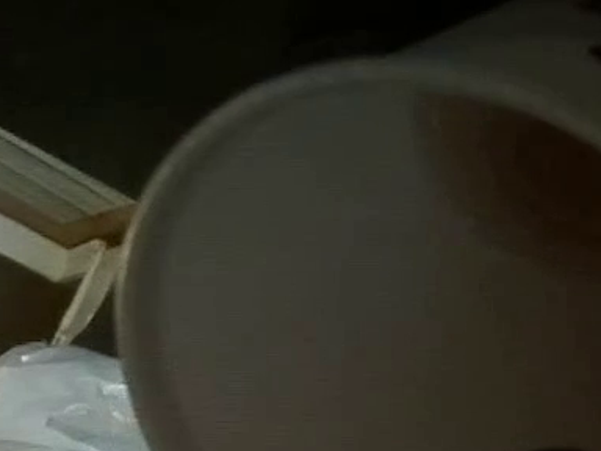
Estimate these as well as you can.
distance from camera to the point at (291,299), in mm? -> 210
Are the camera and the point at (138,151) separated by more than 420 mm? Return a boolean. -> True
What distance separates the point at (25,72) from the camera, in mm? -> 701
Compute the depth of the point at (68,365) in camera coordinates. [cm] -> 43.1
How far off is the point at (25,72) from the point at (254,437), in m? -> 0.529
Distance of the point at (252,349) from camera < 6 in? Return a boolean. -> False
